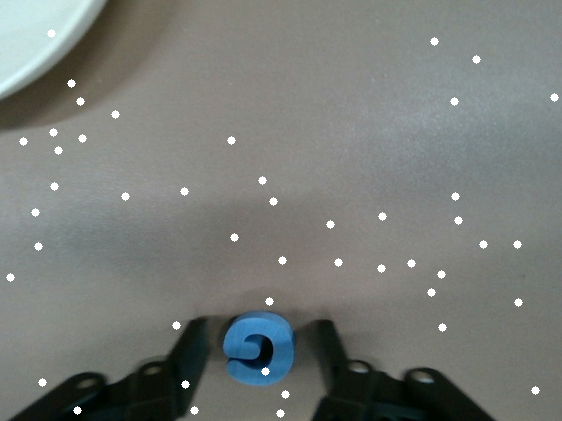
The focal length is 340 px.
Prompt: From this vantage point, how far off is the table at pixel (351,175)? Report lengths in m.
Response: 0.146 m

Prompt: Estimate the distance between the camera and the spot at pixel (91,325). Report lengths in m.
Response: 0.157 m

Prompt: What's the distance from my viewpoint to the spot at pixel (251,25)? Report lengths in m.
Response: 0.141 m

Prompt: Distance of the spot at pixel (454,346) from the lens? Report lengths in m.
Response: 0.150 m

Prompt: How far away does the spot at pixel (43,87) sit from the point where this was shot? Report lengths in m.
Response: 0.146 m

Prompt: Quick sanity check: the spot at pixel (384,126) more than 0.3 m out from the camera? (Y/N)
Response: N

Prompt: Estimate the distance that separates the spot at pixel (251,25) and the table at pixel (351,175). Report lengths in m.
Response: 0.076 m

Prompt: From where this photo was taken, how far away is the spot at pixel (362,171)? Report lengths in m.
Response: 0.145 m

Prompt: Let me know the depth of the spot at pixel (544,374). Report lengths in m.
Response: 0.150 m

